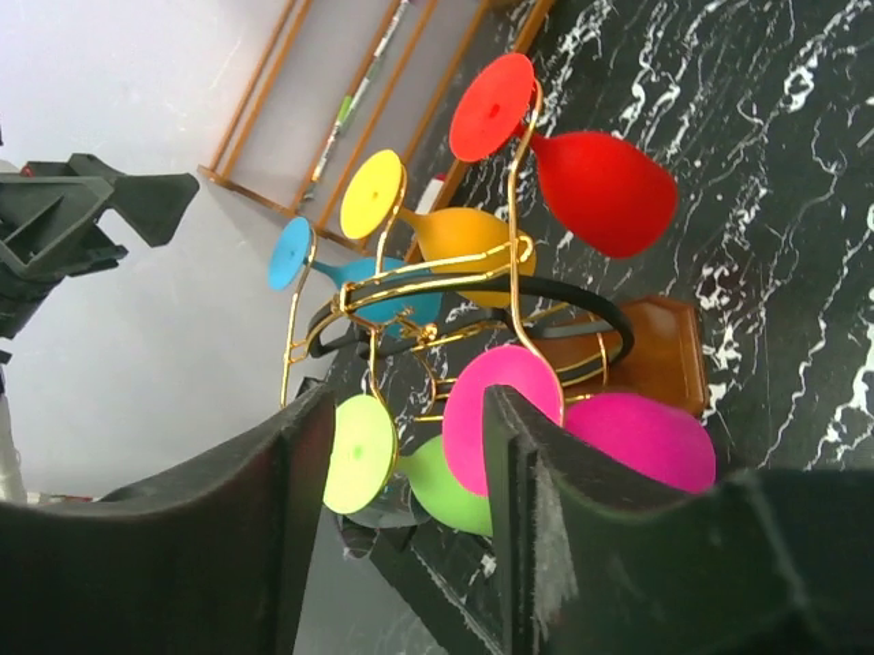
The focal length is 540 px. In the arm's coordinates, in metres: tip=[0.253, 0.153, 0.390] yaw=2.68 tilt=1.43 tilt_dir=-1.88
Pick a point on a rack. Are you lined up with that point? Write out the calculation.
Rack: at (426, 285)
Where the gripper would land if lowered straight down: (810, 520)
Error right in the picture ≈ -0.101 m
Error up in the picture ≈ 0.125 m
Picture right, in the arm's axes = (cos(yaw), sin(yaw)) = (cos(2.68), sin(2.68)) = (-0.895, 0.445)
Picture up, in the arm's axes = (-sin(yaw), cos(yaw)) = (-0.445, -0.895)
Move = error right × picture right + error up × picture up = -0.101 × (-0.895, 0.445) + 0.125 × (-0.445, -0.895) = (0.035, -0.157) m
New position = tip + move = (0.253, 0.153) + (0.035, -0.157) = (0.288, -0.004) m
Distance to move = √(0.035² + (-0.157)²) = 0.161 m
Lined up (within 0.02 m)? 0.161 ≥ 0.02, so no
